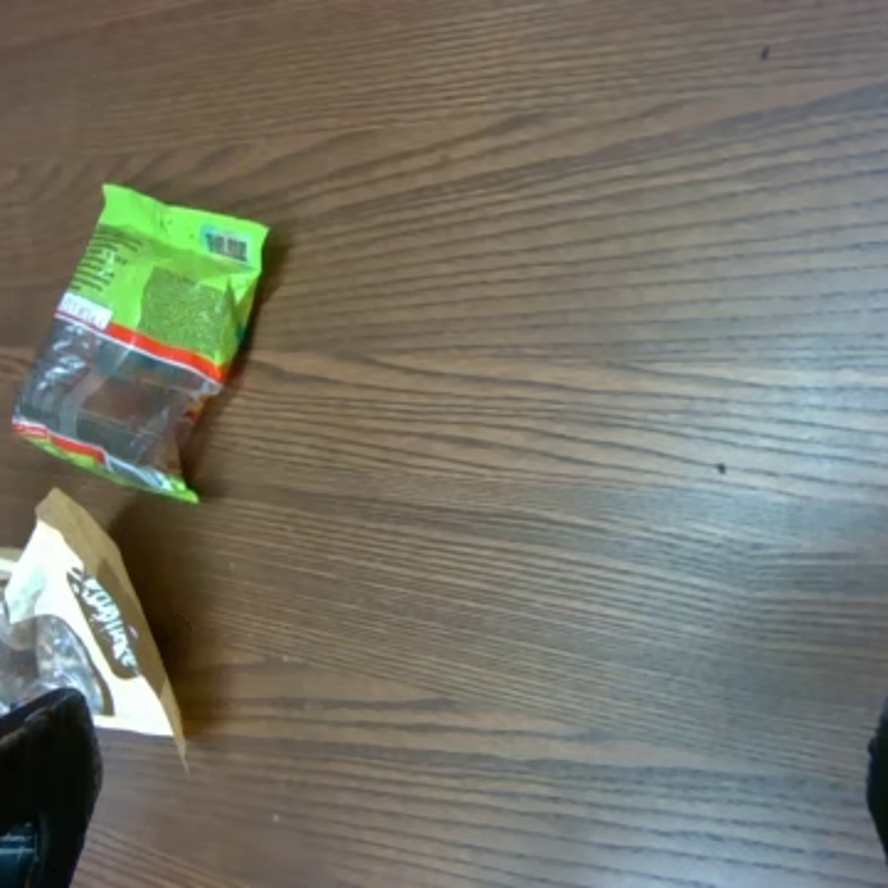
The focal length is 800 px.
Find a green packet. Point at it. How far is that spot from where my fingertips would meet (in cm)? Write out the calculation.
Where the fingertips would meet: at (477, 734), depth ≈ 9.5 cm
Green packet: at (136, 353), depth ≈ 43.9 cm
Forward = object depth - fingertip depth = 43.9 - 9.5 = 34.4 cm
Right of the fingertips ≈ -18.8 cm
Down from the fingertips ≈ -8.2 cm
Total distance = √(forward² + right² + down²) = √(34.4² + (-18.8)² + (-8.2)²) = 40.1 cm
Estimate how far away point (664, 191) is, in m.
0.359
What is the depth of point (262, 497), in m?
0.437
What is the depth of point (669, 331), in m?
0.354
